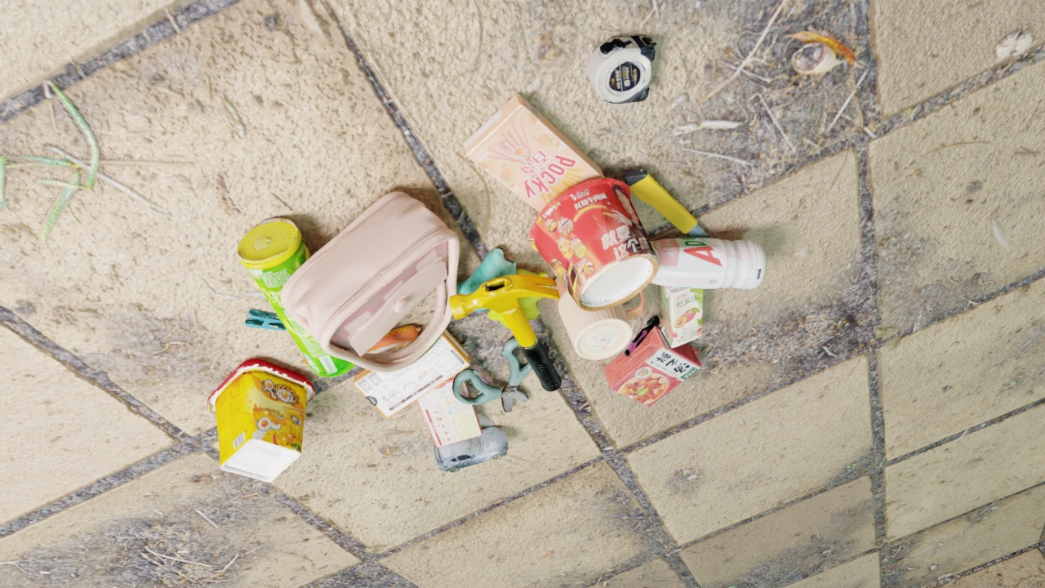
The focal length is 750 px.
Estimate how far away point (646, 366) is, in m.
1.156
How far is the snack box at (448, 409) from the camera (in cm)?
113.8
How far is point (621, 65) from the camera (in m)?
0.775
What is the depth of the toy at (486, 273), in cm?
95.8
